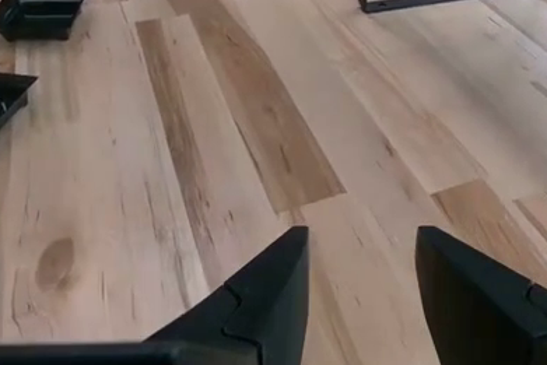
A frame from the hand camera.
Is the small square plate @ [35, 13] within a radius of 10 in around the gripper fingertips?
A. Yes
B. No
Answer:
B
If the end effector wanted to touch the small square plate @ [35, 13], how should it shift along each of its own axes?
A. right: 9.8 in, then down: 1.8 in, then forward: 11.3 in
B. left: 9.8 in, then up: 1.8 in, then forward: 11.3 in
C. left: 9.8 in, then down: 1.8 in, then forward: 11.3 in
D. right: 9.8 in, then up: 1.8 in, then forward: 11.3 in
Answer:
B
